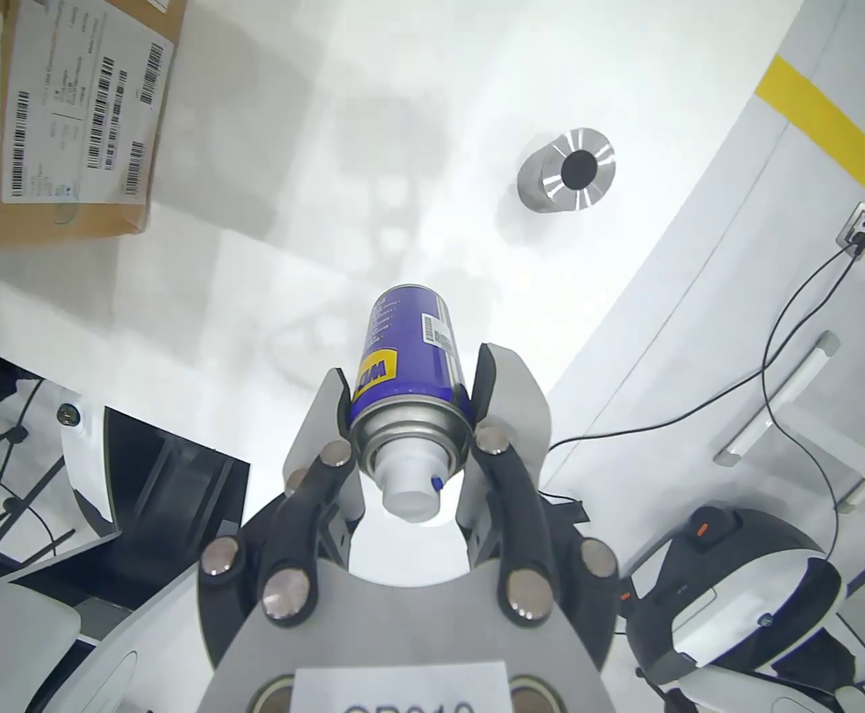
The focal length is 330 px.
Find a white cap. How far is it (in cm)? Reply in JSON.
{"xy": [407, 468], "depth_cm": 9.1}
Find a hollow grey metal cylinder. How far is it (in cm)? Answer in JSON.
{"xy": [569, 174], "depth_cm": 16.1}
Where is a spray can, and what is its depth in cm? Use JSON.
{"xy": [409, 416], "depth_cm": 9.5}
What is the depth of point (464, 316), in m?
0.25
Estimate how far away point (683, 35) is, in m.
0.17
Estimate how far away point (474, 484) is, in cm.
8.4
